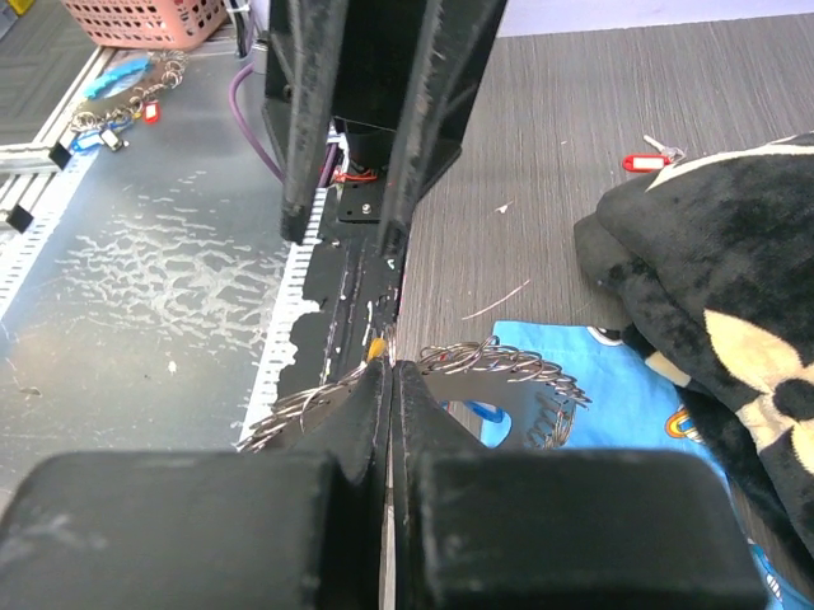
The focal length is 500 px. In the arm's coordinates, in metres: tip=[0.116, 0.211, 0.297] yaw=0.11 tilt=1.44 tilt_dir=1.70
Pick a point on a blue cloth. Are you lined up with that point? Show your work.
Blue cloth: pixel (637, 412)
Going straight down, the gripper lands at: (439, 529)
Error right in the picture ≈ 0.168 m
Error up in the picture ≈ 0.085 m
Picture right, in the arm's axes = (cos(yaw), sin(yaw)) = (cos(0.11), sin(0.11)) = (0.994, 0.110)
Picture up, in the arm's axes = (-sin(yaw), cos(yaw)) = (-0.110, 0.994)
Move = error right · picture right + error up · picture up = 0.168 · (0.994, 0.110) + 0.085 · (-0.110, 0.994) = (0.158, 0.103) m
Goal = tip + move = (0.116, 0.211) + (0.158, 0.103) = (0.274, 0.314) m
Length of the move = √(0.158² + 0.103²) = 0.189 m
Lined up (within 0.02 m)? 0.189 ≥ 0.02, so no
